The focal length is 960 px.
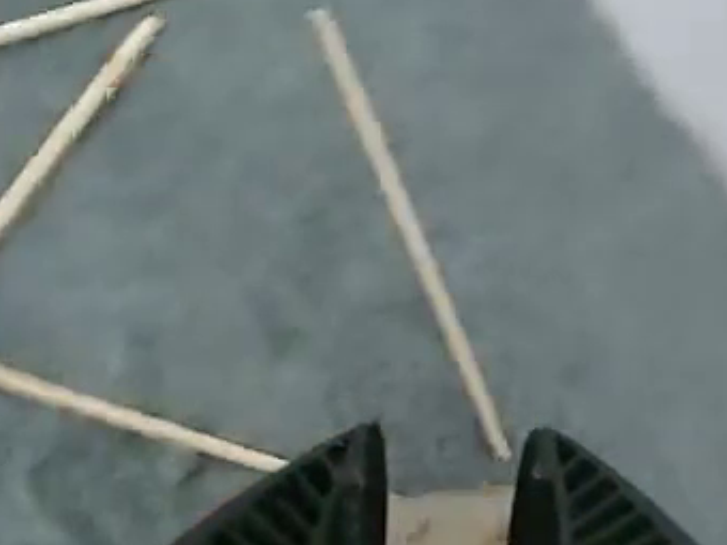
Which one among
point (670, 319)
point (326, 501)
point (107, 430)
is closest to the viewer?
point (326, 501)

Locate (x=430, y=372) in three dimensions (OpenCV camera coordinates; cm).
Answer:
(2.7, 4.0, 38.5)

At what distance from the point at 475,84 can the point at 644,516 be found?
0.34m

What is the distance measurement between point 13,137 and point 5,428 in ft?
0.31

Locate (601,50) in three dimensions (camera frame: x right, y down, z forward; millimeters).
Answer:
(119, -111, 474)

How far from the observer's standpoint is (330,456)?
0.12 meters

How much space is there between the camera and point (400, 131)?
1.320 feet

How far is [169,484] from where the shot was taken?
32.8 centimetres

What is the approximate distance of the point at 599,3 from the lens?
1.577ft

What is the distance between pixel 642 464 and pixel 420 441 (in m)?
0.12

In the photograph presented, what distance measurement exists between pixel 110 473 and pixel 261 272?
87mm

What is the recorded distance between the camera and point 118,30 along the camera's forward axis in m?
0.35

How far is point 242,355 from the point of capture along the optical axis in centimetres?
34.9

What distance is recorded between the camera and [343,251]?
37.7 centimetres

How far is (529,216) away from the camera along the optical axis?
0.43 metres

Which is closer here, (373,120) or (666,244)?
(373,120)

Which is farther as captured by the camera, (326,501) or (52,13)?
(52,13)

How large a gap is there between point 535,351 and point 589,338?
0.03m

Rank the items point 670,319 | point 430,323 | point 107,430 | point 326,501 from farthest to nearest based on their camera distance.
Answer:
1. point 670,319
2. point 430,323
3. point 107,430
4. point 326,501

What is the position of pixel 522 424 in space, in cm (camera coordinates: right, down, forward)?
(6.7, 6.4, 40.1)

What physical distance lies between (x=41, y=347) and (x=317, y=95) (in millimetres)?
143

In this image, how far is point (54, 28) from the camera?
1.127ft

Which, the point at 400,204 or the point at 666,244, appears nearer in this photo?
the point at 400,204
